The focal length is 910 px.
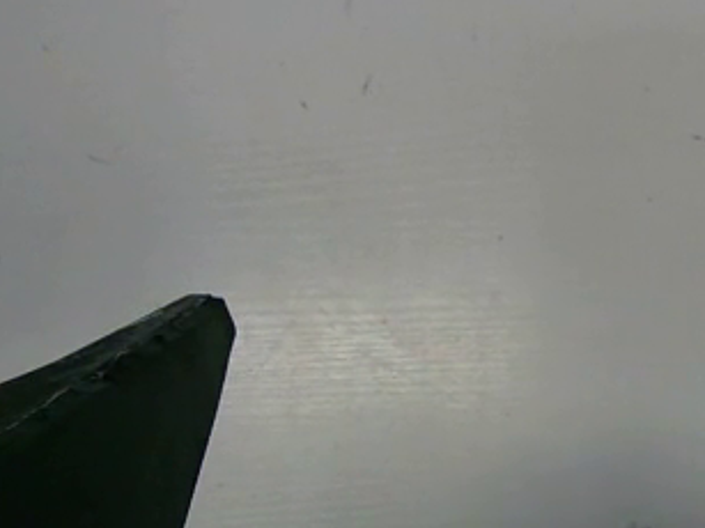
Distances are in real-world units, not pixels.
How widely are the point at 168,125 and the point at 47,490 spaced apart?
30.8 centimetres

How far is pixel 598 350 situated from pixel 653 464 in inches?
1.93

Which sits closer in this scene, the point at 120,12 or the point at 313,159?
the point at 313,159

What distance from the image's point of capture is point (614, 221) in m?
0.358

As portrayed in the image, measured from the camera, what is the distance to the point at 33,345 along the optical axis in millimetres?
387

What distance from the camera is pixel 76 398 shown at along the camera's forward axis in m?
0.107

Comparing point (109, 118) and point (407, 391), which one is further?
point (109, 118)

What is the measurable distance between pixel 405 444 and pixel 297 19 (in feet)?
0.607

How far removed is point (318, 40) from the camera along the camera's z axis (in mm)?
391

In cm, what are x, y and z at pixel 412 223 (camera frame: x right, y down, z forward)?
(2.5, -1.6, 37.1)

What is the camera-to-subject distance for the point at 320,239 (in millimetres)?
376

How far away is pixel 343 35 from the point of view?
390mm

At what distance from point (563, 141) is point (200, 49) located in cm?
16.0

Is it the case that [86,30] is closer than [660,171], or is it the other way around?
[660,171]

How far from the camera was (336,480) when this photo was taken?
1.178 ft

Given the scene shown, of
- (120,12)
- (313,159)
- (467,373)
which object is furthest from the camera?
(120,12)

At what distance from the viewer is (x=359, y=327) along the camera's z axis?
0.368 metres

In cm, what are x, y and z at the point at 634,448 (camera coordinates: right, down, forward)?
(11.0, 7.2, 34.2)

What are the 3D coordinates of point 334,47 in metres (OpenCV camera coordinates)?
(-0.007, -0.093, 0.389)

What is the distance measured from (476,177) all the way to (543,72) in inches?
2.14

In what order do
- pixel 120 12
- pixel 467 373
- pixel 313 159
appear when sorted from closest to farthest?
pixel 467 373 < pixel 313 159 < pixel 120 12

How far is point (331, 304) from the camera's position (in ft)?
1.217

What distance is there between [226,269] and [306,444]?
78mm
